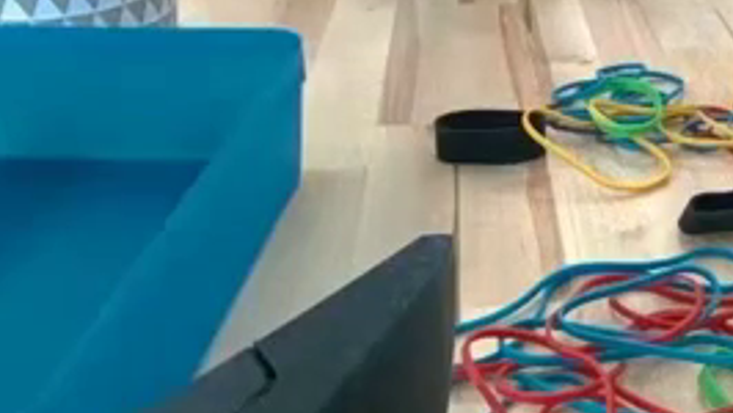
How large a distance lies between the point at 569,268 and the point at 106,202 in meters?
0.172

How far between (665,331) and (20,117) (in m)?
0.279

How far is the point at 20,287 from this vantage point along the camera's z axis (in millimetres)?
322

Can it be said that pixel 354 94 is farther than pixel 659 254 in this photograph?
Yes

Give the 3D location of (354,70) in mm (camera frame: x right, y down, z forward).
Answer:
(-4, -62, 413)

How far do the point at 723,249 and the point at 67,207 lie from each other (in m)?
0.234

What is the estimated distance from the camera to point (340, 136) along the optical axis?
371 millimetres

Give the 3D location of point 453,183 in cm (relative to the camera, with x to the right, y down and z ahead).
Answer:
(3.3, -0.9, 33.7)

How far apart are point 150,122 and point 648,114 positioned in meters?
0.202

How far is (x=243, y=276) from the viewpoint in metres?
0.312

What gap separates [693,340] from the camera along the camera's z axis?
26.0 cm

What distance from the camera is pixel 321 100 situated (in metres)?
0.394

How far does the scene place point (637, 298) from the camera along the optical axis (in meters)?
0.277

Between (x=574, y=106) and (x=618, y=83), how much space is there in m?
0.024

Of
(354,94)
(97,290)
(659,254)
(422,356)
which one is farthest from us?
(354,94)

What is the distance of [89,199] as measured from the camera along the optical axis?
0.358 m

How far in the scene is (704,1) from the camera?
1.416 ft

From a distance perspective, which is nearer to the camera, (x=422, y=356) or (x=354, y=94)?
(x=422, y=356)

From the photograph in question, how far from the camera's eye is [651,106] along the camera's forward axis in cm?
36.4

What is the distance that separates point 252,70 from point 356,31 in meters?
0.101

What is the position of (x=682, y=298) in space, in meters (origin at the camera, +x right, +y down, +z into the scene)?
(0.100, 0.030, 0.274)

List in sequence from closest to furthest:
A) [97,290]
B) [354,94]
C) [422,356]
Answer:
[422,356], [97,290], [354,94]

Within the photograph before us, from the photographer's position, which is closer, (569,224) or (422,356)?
(422,356)
